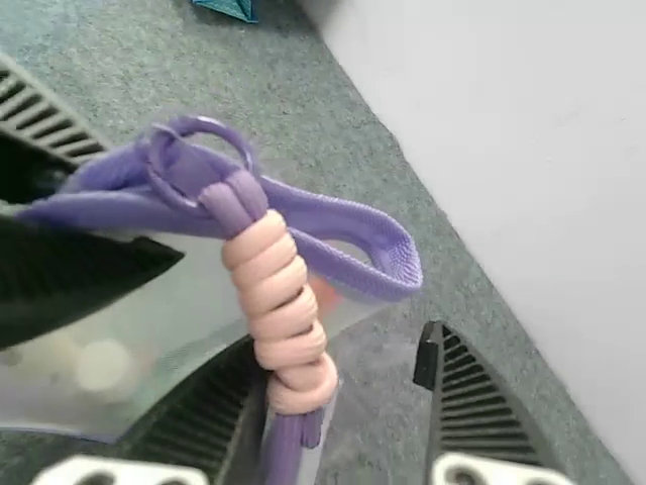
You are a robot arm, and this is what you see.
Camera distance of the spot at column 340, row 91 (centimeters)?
55.2
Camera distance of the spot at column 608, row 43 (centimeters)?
37.6
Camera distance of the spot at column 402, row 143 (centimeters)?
54.5
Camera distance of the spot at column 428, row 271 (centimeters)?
46.7
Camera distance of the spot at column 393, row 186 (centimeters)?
50.8
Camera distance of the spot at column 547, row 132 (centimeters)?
42.8
